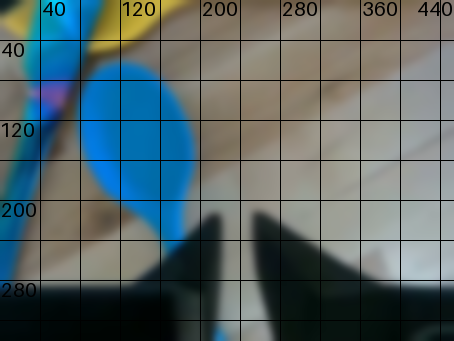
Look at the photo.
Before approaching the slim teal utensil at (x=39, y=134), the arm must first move 7.8 cm to the left and 2.9 cm up.
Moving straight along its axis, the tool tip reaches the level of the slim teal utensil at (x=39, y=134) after 2.3 cm.
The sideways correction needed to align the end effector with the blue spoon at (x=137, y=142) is 3.9 cm to the left.
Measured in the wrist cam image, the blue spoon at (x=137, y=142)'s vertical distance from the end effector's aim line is 2.5 cm up.
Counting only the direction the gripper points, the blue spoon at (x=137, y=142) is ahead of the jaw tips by 2.4 cm.
